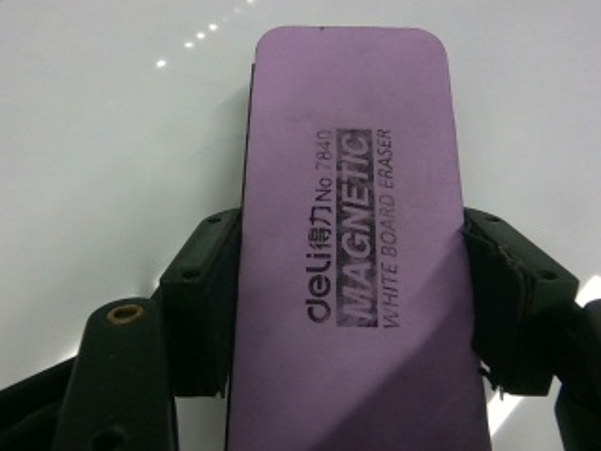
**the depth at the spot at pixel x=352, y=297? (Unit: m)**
That's 0.079 m.

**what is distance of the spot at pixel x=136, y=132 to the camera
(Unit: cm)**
Its depth is about 13.4 cm.

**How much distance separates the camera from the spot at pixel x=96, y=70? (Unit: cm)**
Looks like 14.2 cm.

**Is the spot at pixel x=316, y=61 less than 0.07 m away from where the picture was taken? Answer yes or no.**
No.

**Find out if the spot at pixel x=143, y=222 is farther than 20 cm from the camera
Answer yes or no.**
No.

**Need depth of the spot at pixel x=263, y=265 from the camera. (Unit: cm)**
8.1 cm from the camera.

